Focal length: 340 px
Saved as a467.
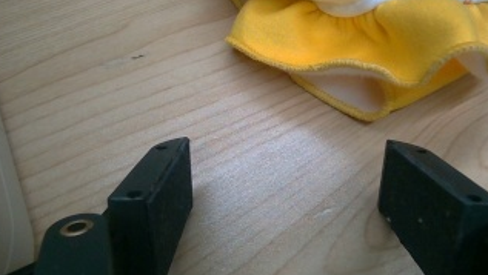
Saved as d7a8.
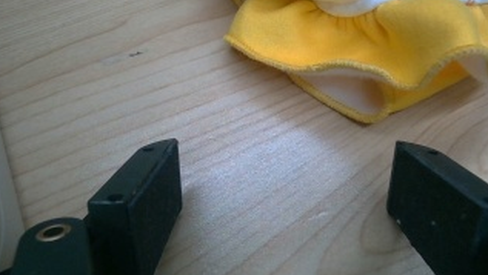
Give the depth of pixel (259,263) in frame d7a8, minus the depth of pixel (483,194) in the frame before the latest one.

33mm

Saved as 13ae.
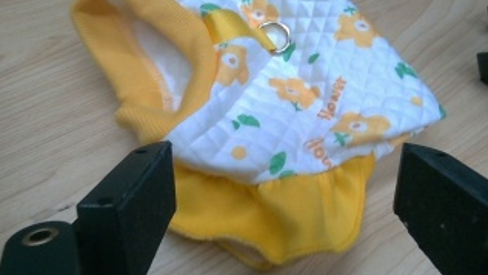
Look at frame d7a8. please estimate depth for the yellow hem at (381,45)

about 113mm

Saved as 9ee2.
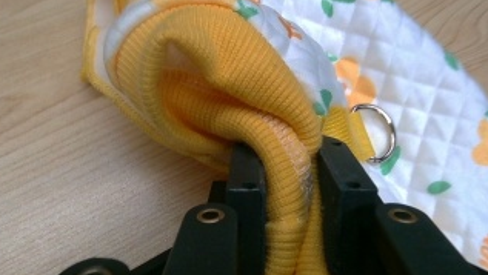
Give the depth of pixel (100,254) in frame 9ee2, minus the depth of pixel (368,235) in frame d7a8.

22mm

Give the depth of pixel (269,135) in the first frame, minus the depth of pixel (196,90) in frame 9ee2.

28mm

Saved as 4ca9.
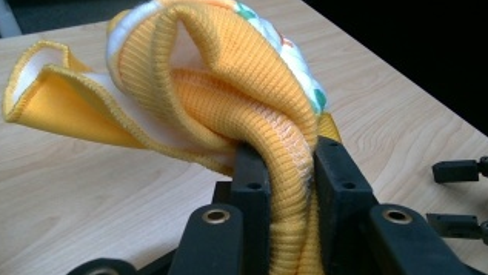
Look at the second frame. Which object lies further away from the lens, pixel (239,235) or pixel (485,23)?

pixel (485,23)

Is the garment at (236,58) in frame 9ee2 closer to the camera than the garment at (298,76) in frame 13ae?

yes

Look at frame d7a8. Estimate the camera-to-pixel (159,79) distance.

about 132mm

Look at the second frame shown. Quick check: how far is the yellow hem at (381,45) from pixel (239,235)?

about 79mm

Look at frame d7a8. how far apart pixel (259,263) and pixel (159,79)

about 79mm

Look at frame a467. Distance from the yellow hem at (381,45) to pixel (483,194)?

about 68mm

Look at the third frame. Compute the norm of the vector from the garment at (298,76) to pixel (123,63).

about 100mm

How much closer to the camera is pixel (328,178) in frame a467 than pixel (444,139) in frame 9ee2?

22mm

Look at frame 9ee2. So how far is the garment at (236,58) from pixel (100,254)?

about 89mm

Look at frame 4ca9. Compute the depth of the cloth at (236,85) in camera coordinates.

about 91mm

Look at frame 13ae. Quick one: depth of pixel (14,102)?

about 190mm

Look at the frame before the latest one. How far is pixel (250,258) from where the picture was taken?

about 79mm

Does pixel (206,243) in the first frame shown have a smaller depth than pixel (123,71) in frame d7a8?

yes

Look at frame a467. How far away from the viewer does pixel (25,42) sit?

about 146mm

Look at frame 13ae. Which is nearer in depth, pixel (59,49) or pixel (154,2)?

pixel (154,2)

